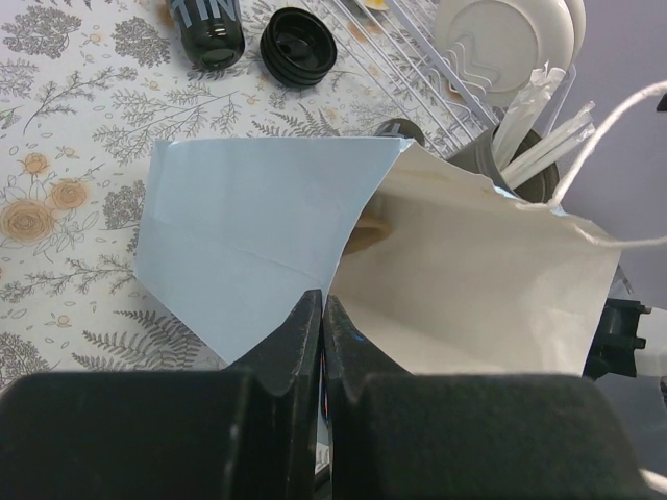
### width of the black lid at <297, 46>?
around 0.086 meters

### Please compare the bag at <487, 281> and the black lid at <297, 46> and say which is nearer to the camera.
the bag

